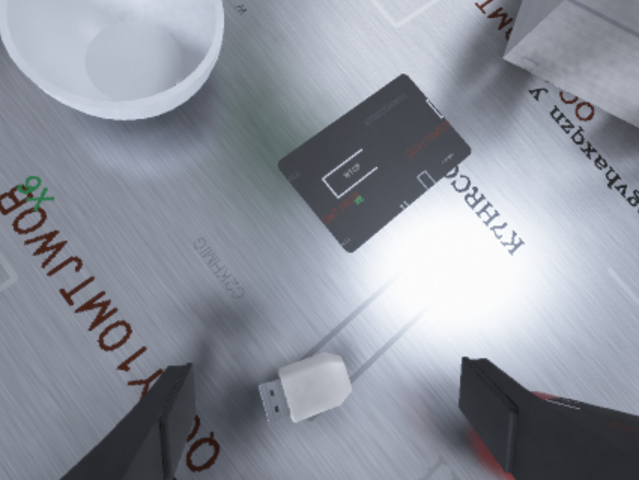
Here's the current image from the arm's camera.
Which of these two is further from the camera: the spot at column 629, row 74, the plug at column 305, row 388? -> The spot at column 629, row 74
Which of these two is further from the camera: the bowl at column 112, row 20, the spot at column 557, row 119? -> The spot at column 557, row 119
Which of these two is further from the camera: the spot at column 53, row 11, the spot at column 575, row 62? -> The spot at column 575, row 62
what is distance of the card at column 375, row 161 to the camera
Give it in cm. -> 18.6 cm
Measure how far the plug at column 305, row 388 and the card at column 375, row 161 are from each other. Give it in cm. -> 10.6 cm
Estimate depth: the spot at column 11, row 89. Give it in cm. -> 15.4 cm
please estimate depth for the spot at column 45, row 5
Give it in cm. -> 14.5 cm
